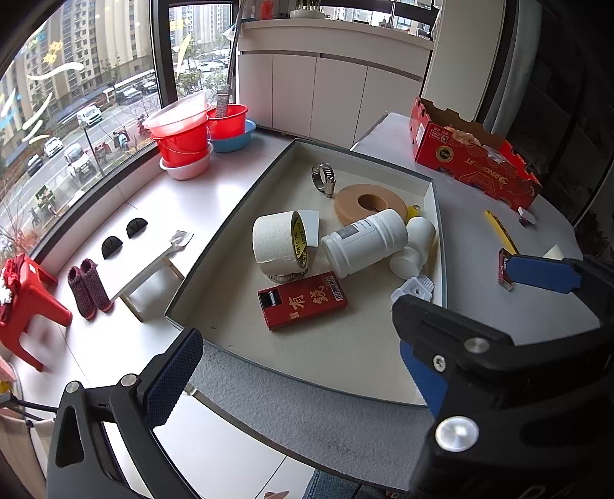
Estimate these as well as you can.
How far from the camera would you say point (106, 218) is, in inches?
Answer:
38.7in
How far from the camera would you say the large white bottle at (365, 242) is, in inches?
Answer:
7.2in
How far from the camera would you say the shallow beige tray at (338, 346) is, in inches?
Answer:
7.0in
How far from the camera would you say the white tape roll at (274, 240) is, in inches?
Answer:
6.5in
